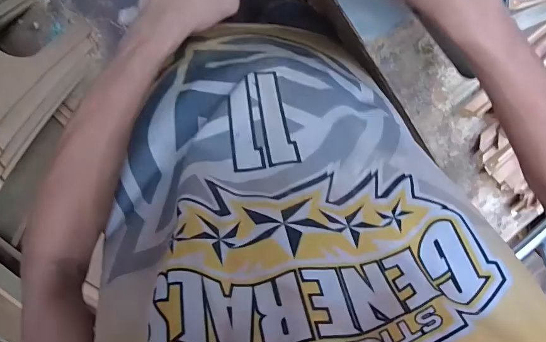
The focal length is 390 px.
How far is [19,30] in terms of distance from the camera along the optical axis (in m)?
1.037

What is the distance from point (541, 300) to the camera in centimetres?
19.6

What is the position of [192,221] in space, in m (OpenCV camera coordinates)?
(-0.055, 0.034, 0.256)

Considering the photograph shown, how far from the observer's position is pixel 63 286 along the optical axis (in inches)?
10.61

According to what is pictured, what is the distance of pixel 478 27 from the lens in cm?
23.0

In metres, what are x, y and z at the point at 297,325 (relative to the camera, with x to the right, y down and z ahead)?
(0.010, 0.084, 0.200)

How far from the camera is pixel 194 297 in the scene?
8.35 inches

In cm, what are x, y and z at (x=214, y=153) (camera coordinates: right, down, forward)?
(-4.9, -1.4, 32.0)

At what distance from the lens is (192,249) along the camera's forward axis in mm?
238

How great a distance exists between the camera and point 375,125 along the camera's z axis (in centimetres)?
33.1

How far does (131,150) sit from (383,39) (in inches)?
12.67

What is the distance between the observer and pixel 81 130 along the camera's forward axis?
0.959ft

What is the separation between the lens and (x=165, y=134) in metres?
0.393
